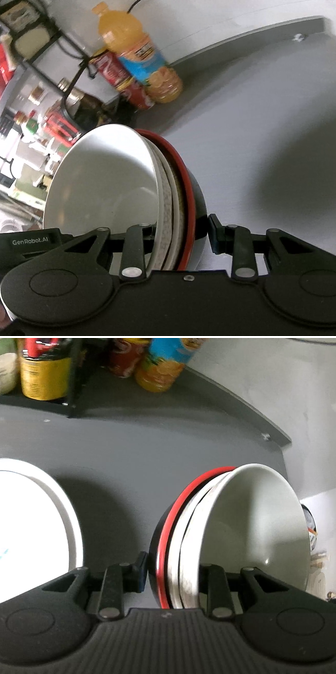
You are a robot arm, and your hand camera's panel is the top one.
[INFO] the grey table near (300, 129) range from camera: 0.246 metres
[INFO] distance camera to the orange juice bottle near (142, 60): 0.341 metres
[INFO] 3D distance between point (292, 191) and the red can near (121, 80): 0.408 metres
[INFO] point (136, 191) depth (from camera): 0.191 metres
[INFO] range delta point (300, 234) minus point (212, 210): -0.083 metres
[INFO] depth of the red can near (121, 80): 0.409 metres
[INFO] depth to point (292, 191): 0.220 metres
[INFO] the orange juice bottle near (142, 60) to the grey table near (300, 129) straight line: 0.314 metres
